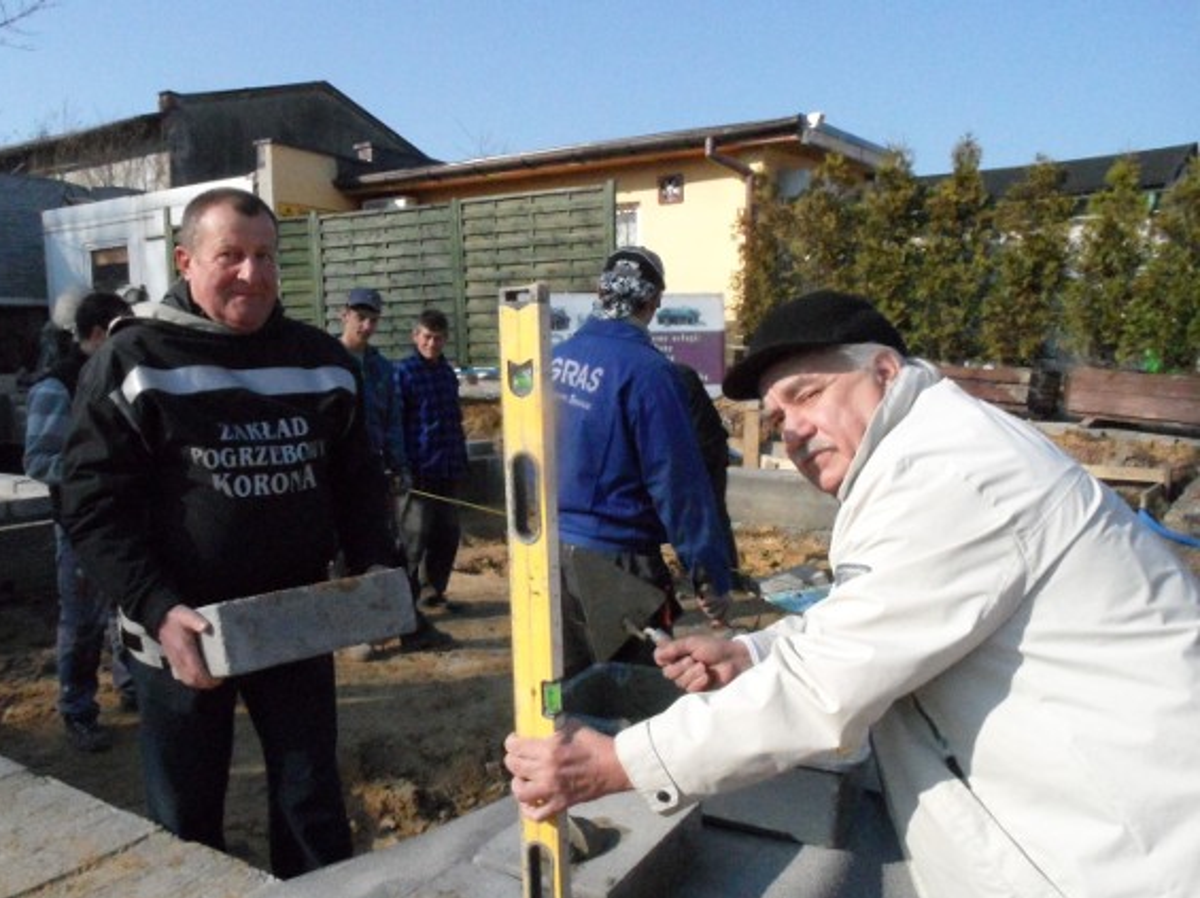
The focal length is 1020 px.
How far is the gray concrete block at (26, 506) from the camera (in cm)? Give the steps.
Endpoints: (7, 512), (52, 505)
Actual size ~ 28.6 cm
Size in the image = sqrt((52 - 7)**2 + (512 - 505)**2) = 46 px
Distance from the camera = focal length * actual size / size in the image = 1020 * 28.6 / 46 = 634.2 cm
